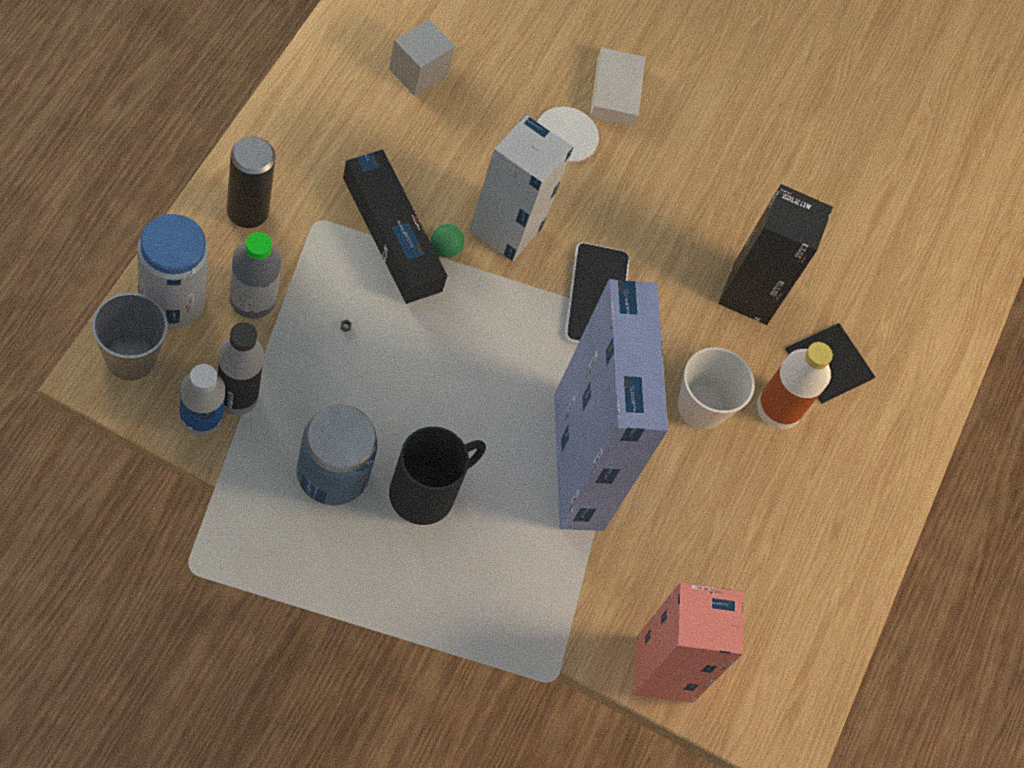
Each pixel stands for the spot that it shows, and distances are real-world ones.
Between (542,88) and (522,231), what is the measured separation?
28.6 centimetres

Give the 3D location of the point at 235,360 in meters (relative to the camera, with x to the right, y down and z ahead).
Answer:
(-0.310, -0.026, 1.969)

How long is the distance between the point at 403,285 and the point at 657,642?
552 mm

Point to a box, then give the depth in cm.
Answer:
(775, 254), 213.6 cm

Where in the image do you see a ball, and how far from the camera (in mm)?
(447, 240), 2191 mm

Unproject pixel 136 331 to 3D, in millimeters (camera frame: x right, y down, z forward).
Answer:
(-446, -62, 2087)

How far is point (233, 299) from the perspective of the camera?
83.44 inches

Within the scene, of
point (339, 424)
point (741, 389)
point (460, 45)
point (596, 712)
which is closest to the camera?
point (339, 424)

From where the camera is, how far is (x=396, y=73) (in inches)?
91.64

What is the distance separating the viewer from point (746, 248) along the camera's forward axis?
2.209 meters

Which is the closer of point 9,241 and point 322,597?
point 322,597

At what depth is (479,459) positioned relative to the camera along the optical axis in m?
2.065

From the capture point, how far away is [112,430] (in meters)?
2.044

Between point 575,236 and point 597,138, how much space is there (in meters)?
0.156

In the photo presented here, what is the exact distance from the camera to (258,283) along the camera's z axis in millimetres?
2061

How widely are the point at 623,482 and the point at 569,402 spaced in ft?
0.500

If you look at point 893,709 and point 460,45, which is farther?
point 893,709

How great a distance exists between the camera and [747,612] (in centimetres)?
209.0

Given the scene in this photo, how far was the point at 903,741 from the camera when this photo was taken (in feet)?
9.471
